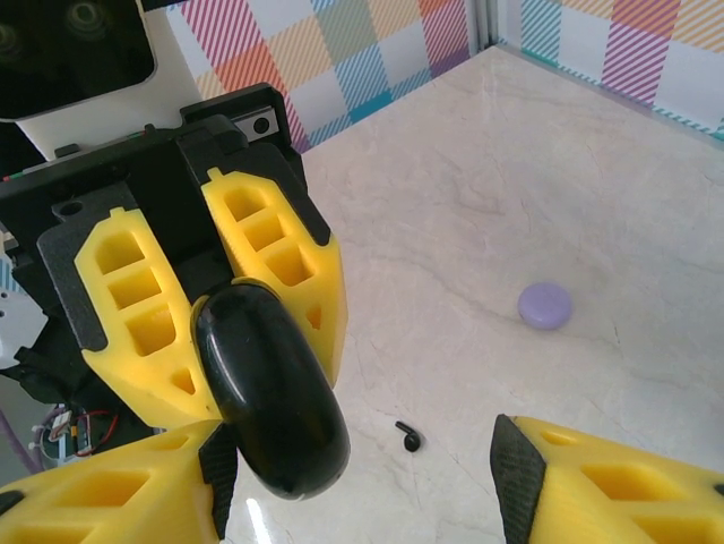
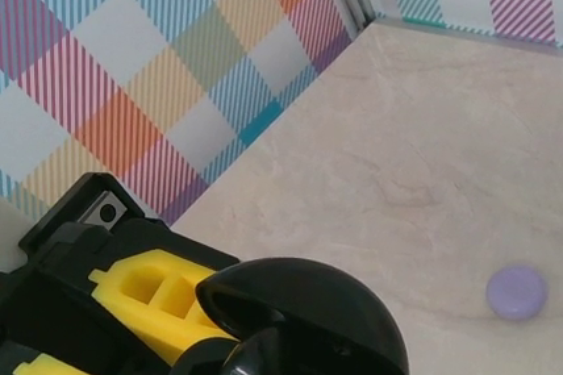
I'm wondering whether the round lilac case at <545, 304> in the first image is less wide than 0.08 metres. yes
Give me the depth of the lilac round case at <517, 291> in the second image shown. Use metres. roughly 0.444 metres
